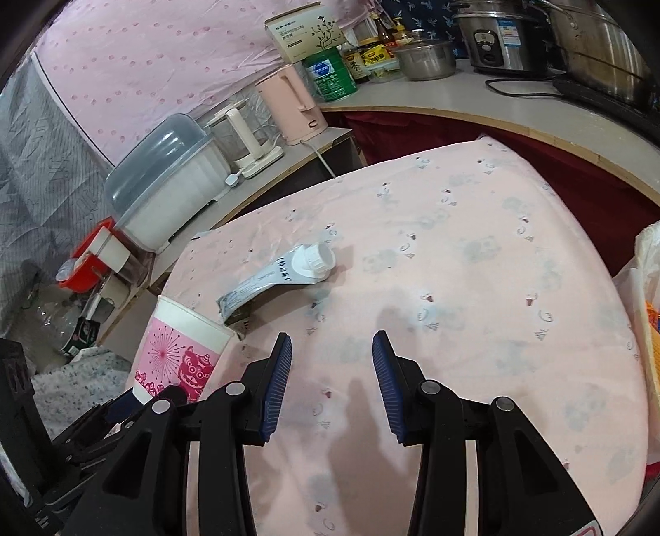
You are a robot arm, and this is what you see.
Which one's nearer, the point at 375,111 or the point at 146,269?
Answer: the point at 375,111
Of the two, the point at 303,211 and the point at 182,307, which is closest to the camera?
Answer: the point at 182,307
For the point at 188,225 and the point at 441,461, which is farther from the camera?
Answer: the point at 188,225
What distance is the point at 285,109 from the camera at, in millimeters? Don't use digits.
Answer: six hundred nineteen millimetres
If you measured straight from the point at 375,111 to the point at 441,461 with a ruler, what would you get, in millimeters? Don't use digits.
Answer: six hundred sixty-eight millimetres
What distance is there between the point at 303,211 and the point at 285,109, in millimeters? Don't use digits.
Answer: four hundred seventy-four millimetres
